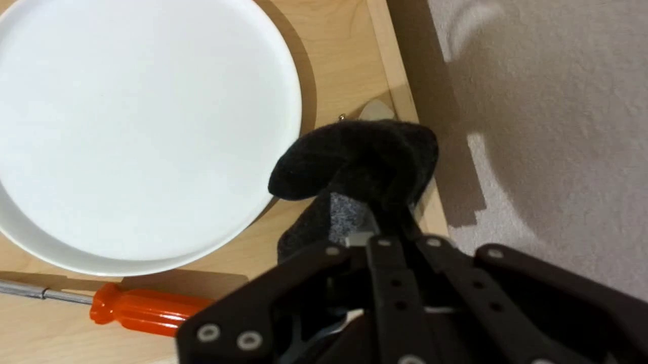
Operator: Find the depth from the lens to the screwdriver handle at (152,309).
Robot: 26cm.
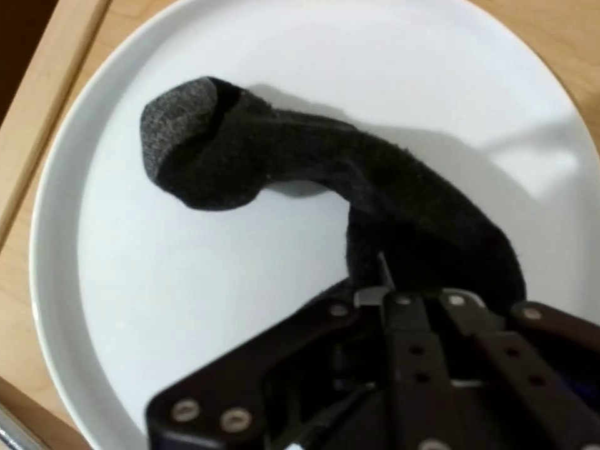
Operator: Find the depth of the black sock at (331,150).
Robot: 15cm.
